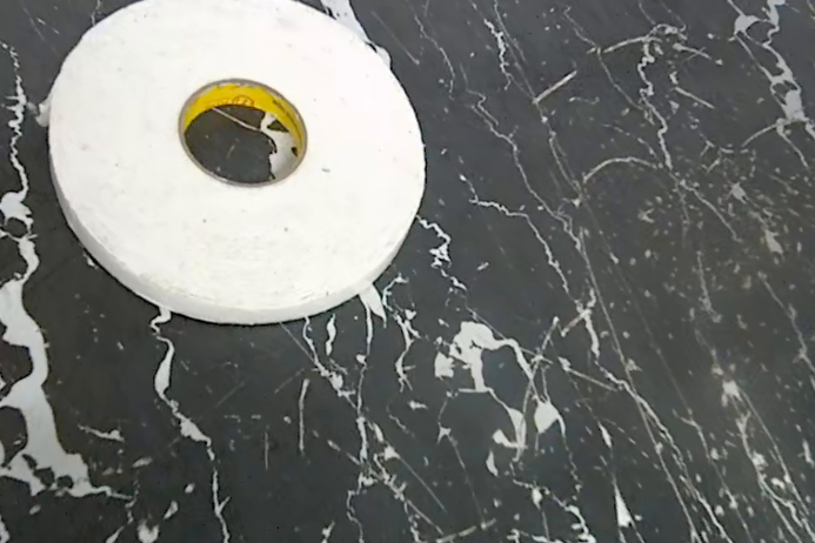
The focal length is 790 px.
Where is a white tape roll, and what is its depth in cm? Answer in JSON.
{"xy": [226, 250], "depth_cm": 23.3}
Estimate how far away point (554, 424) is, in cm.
24.1
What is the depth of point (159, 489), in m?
0.206
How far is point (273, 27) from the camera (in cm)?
28.1
